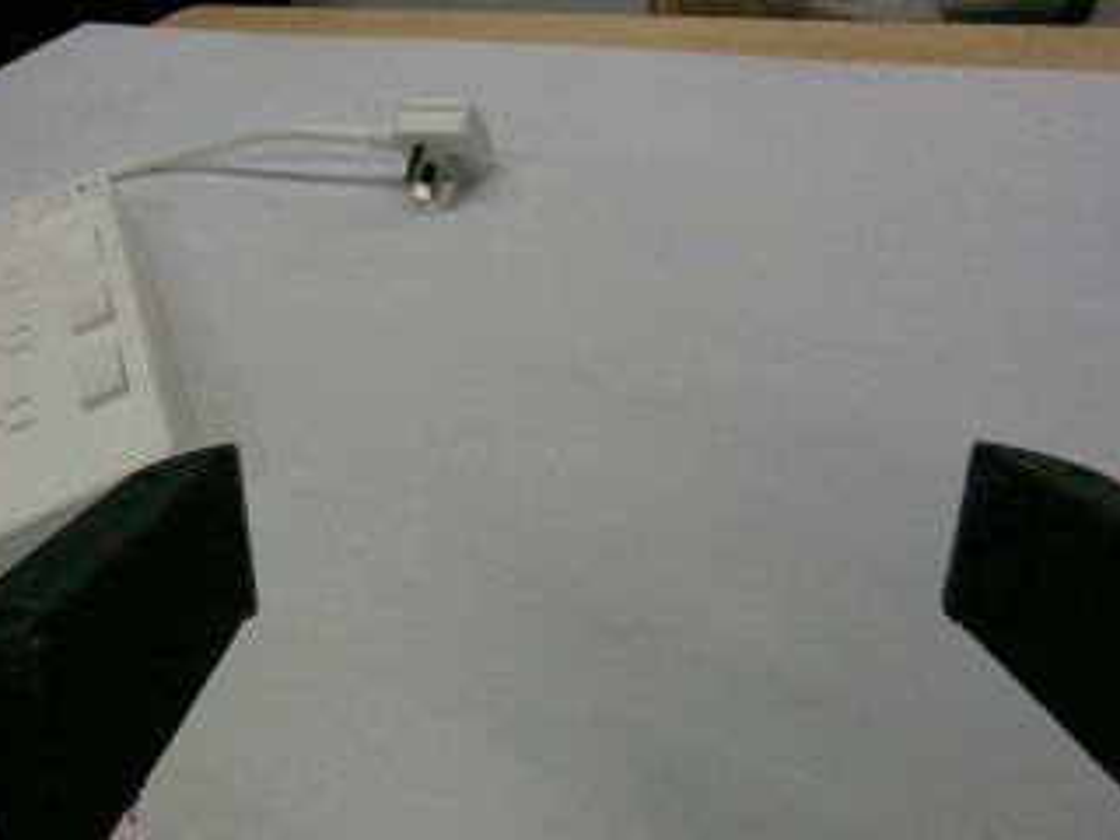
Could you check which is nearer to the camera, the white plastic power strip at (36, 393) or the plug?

The white plastic power strip is in front.

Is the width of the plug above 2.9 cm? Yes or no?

yes

